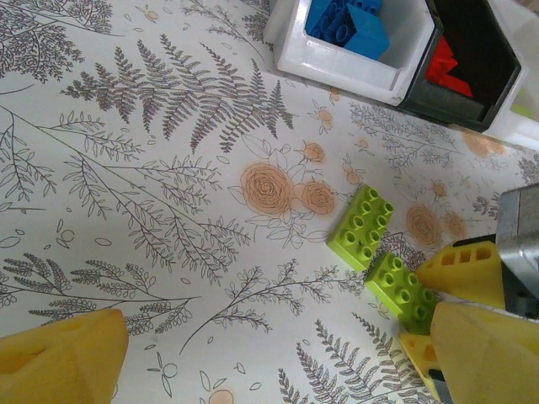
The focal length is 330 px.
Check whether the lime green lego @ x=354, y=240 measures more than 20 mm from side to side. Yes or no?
yes

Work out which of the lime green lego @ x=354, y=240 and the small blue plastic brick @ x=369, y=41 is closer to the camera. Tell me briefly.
The lime green lego is closer to the camera.

